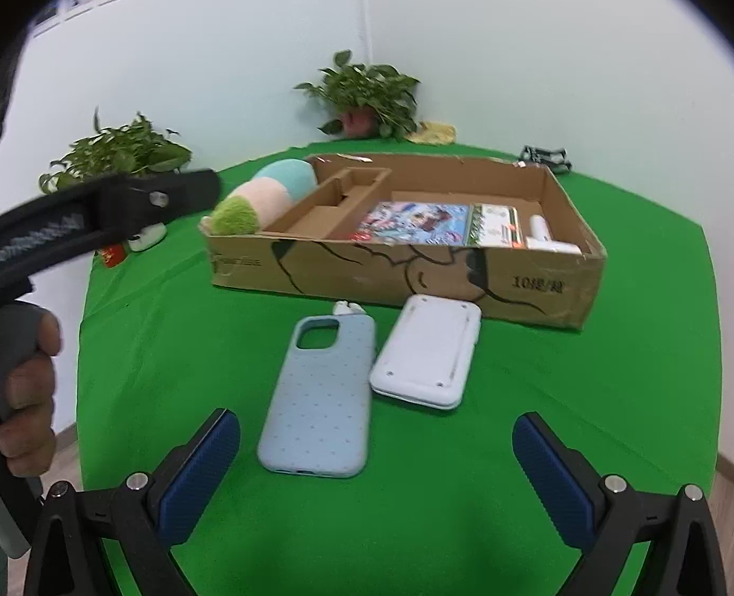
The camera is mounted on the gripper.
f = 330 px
Is the spot at x=390, y=317 nearer to the point the photo was taken from than the spot at x=239, y=573? Reply YES or NO.
NO
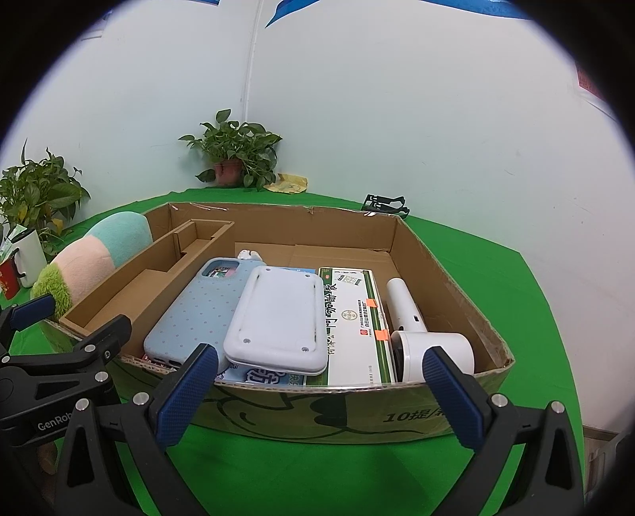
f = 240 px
Is the spot at x=462, y=93 nearer to the point the photo was taken from than the spot at x=155, y=205? Reply YES or NO.
YES
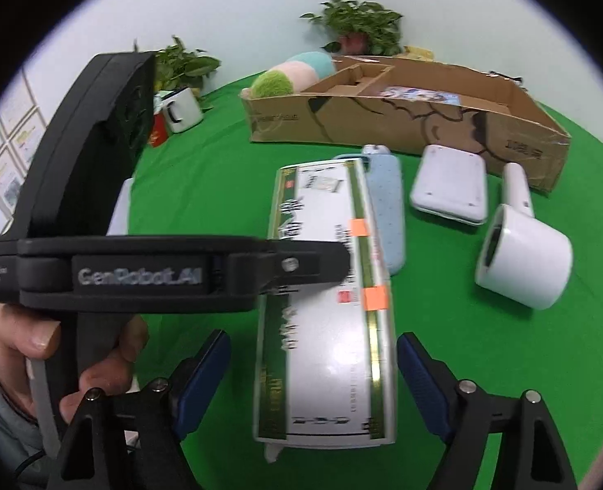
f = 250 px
Is the spot at x=523, y=283 nearer to the point the photo was taken from than the spot at x=125, y=209? Reply YES or NO.
YES
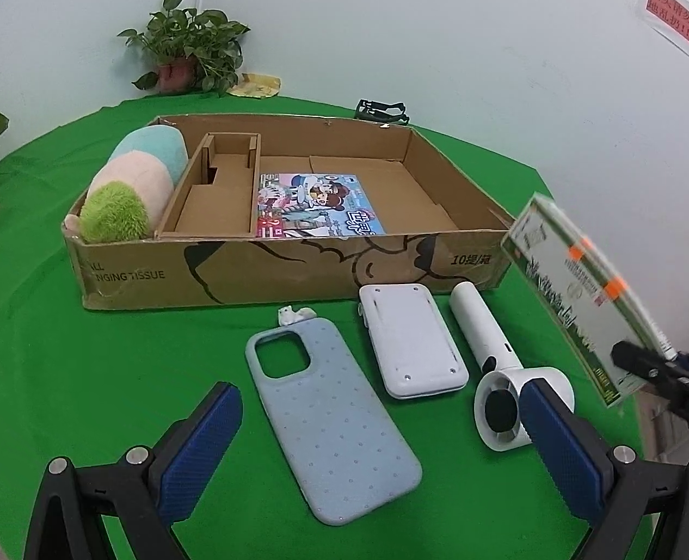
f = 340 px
Is the spot at x=330, y=73 nearer to the point the photo was taken from than the spot at x=305, y=504? Reply YES or NO.
NO
